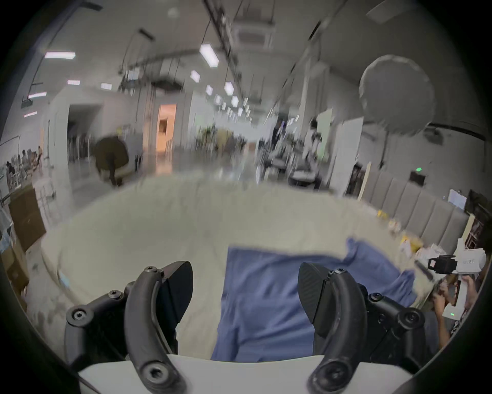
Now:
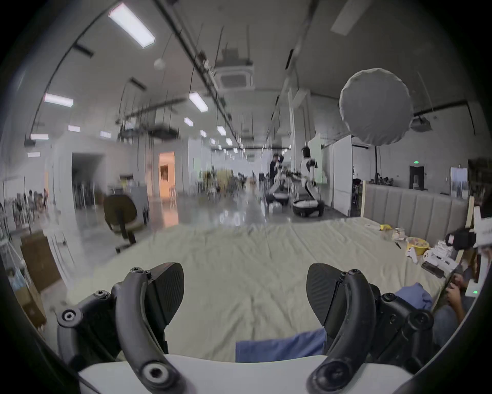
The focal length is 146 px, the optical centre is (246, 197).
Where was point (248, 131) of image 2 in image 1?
[257, 94]
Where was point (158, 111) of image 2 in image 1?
[164, 62]
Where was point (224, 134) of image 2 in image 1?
[230, 93]
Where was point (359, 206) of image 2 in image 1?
[357, 191]
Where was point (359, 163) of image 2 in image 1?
[362, 152]
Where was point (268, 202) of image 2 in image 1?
[265, 167]
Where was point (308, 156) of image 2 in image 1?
[315, 128]
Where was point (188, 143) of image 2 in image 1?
[192, 97]
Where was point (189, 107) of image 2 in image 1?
[198, 61]
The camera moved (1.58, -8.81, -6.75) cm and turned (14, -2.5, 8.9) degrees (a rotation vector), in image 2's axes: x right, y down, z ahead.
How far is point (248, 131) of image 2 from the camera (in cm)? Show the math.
Match in image 1: (257, 94)
Lens distortion: too large to triangulate
Depth ~ 800.5 cm
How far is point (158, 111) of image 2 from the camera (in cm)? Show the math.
Match in image 1: (164, 62)
Lens distortion: too large to triangulate
Depth ~ 581.8 cm
